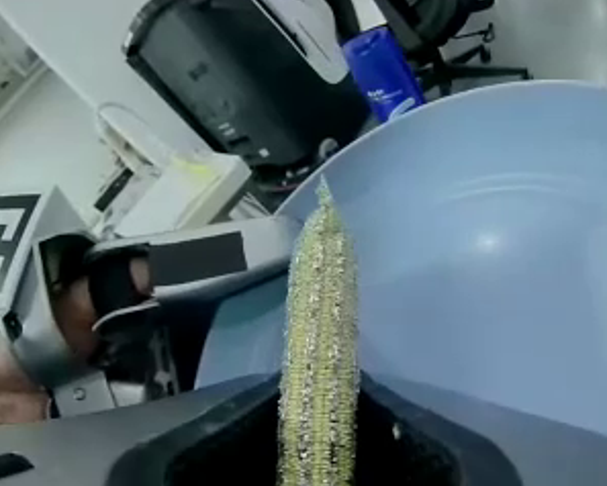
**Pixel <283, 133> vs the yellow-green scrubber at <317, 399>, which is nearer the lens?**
The yellow-green scrubber at <317, 399>.

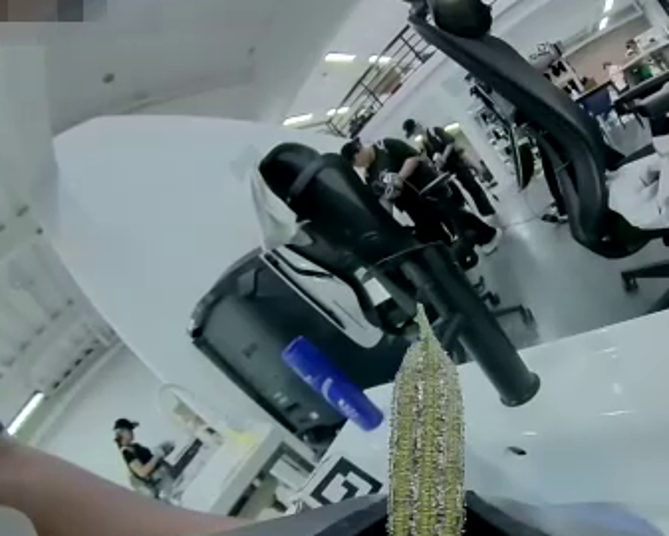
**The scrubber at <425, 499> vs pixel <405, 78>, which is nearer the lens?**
The scrubber at <425, 499>.

